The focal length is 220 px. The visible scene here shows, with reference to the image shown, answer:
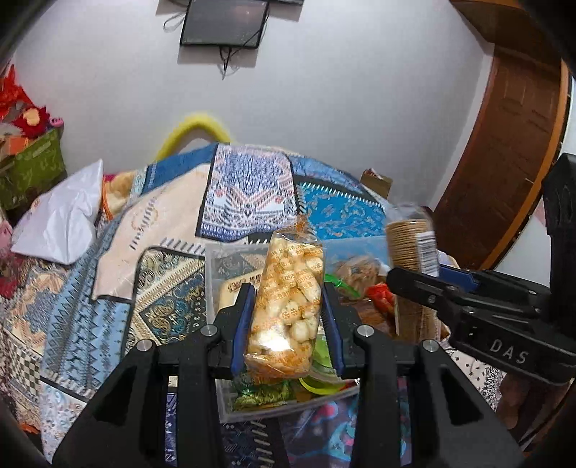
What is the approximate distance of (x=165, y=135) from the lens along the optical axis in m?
1.008

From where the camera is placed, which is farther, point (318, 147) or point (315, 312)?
point (318, 147)

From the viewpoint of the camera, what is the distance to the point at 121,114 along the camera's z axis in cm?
83.0

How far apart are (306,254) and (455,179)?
2173 millimetres

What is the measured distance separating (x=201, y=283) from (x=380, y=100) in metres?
1.446

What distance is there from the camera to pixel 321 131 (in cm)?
123.3

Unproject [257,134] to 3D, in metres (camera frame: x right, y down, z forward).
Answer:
(-0.178, -0.557, 1.163)

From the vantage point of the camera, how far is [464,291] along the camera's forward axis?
8.6 centimetres

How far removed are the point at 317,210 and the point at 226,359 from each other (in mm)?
363

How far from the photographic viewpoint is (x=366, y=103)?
3.768 ft

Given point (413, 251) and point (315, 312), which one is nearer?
point (315, 312)

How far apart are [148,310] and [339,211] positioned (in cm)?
37.1

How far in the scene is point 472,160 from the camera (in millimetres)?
1365

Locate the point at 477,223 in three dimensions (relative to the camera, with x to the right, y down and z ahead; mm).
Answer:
(1600, -80, 1365)

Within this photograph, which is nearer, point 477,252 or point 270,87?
point 270,87

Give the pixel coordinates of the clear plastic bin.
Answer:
(216,266)

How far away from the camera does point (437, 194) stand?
180.6 cm

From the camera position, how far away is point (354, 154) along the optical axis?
1391 millimetres
